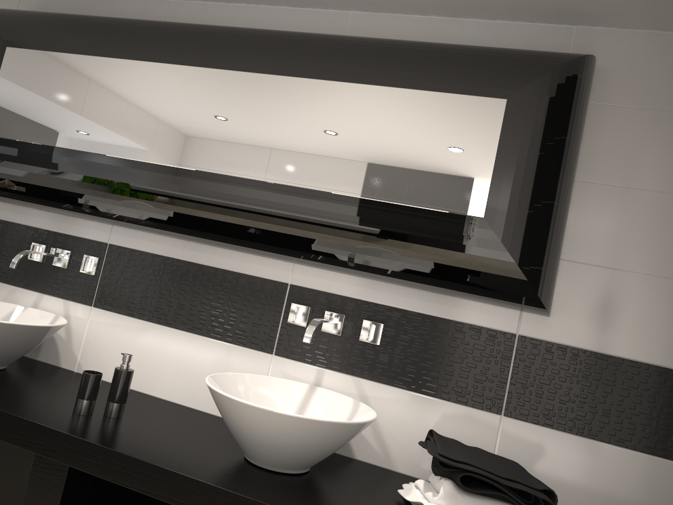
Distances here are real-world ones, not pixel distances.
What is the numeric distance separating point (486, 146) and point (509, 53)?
345 millimetres

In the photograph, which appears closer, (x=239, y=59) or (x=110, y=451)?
(x=110, y=451)

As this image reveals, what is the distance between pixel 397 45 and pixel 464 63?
260 mm

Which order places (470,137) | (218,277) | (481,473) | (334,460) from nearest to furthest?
(481,473), (470,137), (334,460), (218,277)

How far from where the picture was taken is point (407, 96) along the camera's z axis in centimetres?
201

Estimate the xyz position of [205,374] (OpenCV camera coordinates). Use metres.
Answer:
(-0.52, 0.48, 2.38)

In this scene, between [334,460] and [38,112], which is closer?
[334,460]

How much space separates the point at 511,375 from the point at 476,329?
7.5 inches

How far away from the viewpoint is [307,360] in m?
2.27

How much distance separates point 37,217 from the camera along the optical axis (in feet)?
8.88

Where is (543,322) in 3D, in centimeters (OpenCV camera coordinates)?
(70, 24, 205)

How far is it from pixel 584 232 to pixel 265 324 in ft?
3.95

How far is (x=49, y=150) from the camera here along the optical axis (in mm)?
2418

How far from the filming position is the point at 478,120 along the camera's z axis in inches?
76.0

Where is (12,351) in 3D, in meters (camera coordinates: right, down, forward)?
(-1.20, 0.37, 2.23)

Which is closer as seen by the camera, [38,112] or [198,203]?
[198,203]

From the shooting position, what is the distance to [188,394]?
7.83 ft

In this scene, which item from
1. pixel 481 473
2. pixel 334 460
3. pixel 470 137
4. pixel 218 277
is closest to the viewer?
pixel 481 473

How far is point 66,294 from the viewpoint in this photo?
8.57 ft

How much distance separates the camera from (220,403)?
178cm

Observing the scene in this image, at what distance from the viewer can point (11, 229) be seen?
2.74 m

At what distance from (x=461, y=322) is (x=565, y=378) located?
38cm

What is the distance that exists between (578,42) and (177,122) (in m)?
1.50
